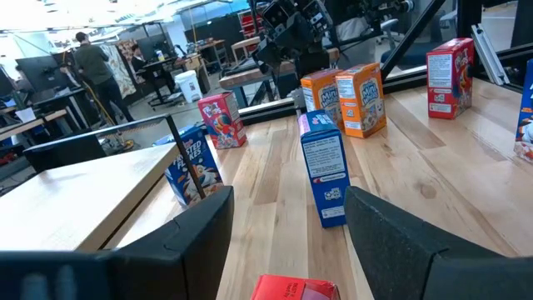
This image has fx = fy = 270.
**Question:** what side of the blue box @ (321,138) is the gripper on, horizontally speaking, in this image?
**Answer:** left

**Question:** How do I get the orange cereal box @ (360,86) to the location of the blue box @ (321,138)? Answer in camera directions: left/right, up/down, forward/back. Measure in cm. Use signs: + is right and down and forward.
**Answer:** [-10.7, 10.2, -19.5]

